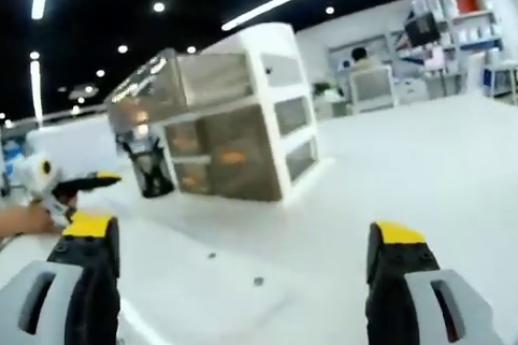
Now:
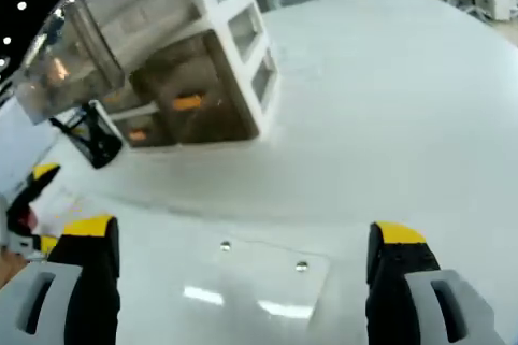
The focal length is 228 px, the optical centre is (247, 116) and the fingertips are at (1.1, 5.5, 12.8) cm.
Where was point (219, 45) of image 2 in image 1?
[262, 118]
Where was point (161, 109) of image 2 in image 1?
[211, 161]
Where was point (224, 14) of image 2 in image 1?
[273, 96]
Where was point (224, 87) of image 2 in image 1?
[261, 153]
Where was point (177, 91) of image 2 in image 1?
[226, 150]
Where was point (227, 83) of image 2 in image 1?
[264, 150]
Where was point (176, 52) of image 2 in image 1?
[231, 118]
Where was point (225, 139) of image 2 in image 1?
[255, 198]
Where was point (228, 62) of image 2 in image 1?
[267, 134]
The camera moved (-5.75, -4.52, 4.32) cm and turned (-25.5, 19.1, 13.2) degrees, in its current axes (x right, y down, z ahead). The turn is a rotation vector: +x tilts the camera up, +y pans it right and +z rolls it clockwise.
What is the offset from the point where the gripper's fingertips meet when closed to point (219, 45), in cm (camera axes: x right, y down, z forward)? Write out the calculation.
Same point in image 1: (262, 118)
Lens distortion: small
With the camera's turn undone = (262, 118) rotated by (25.5, -19.1, -13.2) degrees = (168, 13)
Disparity in x = 168 - 219 = -51 px
Pixels from centre = 168 - 247 = -79 px
Depth = (focal length · move right - pixels from centre · move ahead) / disparity = (228 · (-5.75) - (-79) · 4.32) / (-51) = (-1311 - (-341.28)) / (-51) = -969.72 / (-51) = 19.0 cm
Right of the camera ≈ -2.4 cm
Down from the camera ≈ -6.1 cm
From the fingertips = (right, down, depth) - fingertips = (-2.4, -6.1, 19.0) - (1.1, 5.5, 12.8) = (-3.5, -11.6, 6.2) cm
Is that point where the fingertips would close? no
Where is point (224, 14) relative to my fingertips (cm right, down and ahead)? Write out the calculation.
Same point in image 1: (273, 96)
Lens distortion: small
With the camera's turn undone = (273, 96) rotated by (25.5, -19.1, -13.2) degrees = (173, -17)
Disparity in x = 173 - 224 = -51 px
Pixels from centre = 173 - 247 = -74 px
Depth = (focal length · move right - pixels from centre · move ahead) / disparity = (228 · (-5.75) - (-74) · 4.32) / (-51) = (-1311 - (-319.68)) / (-51) = -991.32 / (-51) = 19.4 cm
Right of the camera ≈ -2.2 cm
Down from the camera ≈ -9.4 cm
From the fingertips = (right, down, depth) - fingertips = (-2.2, -9.4, 19.4) - (1.1, 5.5, 12.8) = (-3.3, -14.9, 6.6) cm
Is that point where the fingertips would close? no
